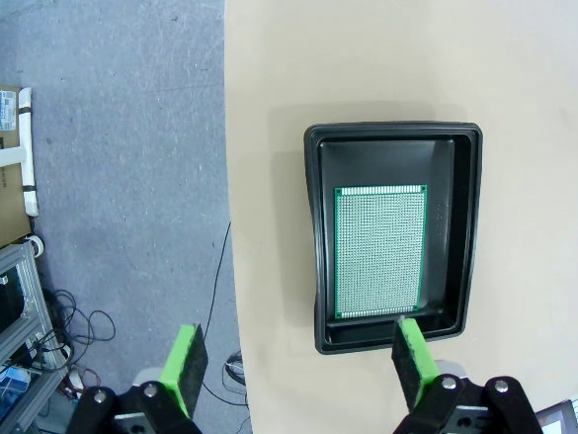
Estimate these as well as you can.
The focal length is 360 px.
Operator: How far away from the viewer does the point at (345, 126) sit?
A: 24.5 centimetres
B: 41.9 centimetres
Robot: A: 24.5 centimetres
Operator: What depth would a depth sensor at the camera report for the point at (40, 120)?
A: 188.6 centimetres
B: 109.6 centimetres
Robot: B: 109.6 centimetres
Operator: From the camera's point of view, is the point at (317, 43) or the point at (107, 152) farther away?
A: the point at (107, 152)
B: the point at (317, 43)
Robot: A: the point at (107, 152)
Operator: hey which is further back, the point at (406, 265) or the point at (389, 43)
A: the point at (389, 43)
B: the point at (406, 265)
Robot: B: the point at (406, 265)
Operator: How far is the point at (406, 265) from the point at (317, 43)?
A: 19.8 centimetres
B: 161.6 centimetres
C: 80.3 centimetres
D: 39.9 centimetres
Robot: A: 19.8 centimetres
